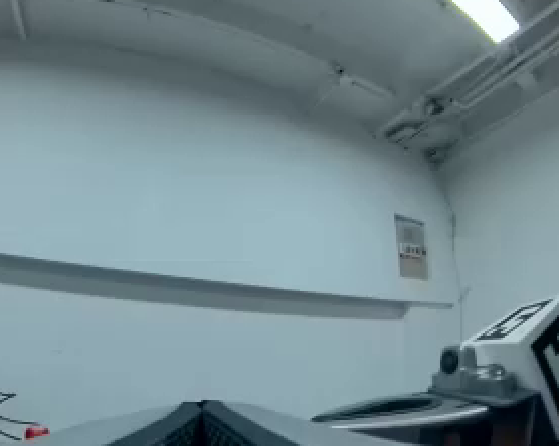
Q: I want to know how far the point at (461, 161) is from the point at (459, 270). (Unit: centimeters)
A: Estimated: 115.7 centimeters.
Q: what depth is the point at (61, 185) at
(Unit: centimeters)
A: Estimated at 146.7 centimeters.
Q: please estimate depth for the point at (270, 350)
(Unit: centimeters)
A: About 194.9 centimeters.
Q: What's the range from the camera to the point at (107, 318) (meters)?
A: 1.502 meters, roughly.
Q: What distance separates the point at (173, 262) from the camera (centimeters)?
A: Roughly 167.4 centimeters.
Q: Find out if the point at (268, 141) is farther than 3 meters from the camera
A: no
